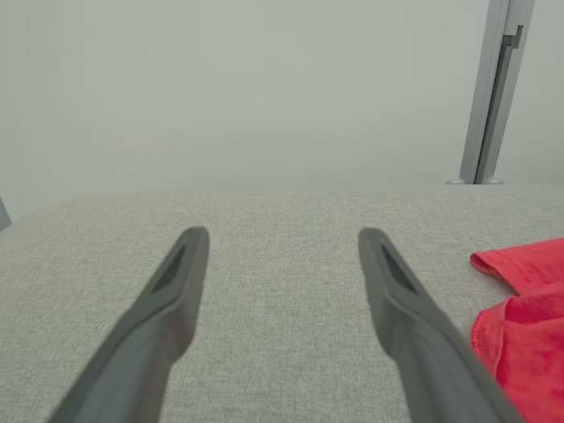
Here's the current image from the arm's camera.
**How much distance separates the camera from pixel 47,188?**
roughly 32.8 inches

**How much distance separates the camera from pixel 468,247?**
roughly 12.1 inches

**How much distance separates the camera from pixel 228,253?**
roughly 12.9 inches

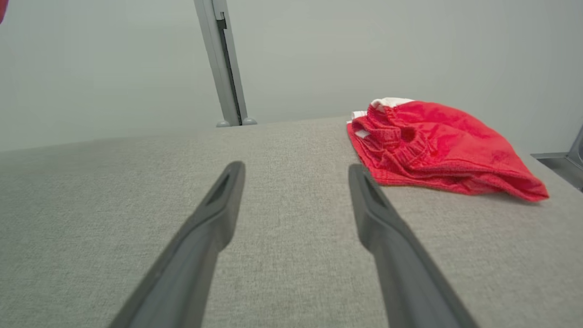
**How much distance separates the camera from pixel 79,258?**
roughly 8.4 inches

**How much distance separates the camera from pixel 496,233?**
roughly 8.0 inches

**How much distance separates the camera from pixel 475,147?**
roughly 9.6 inches

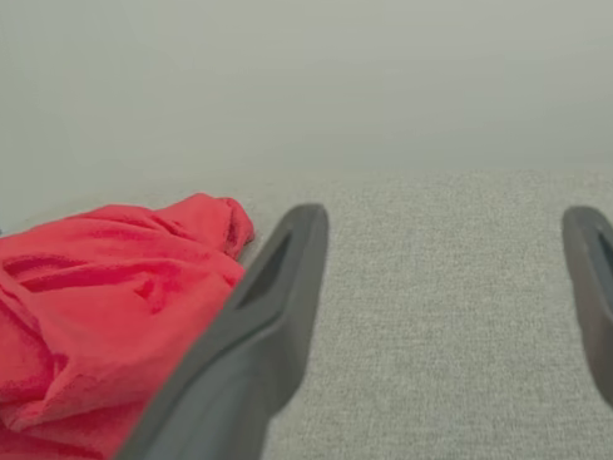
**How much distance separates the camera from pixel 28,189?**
roughly 37.2 inches

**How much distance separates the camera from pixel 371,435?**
roughly 9.6 inches

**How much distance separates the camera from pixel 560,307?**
roughly 10.8 inches

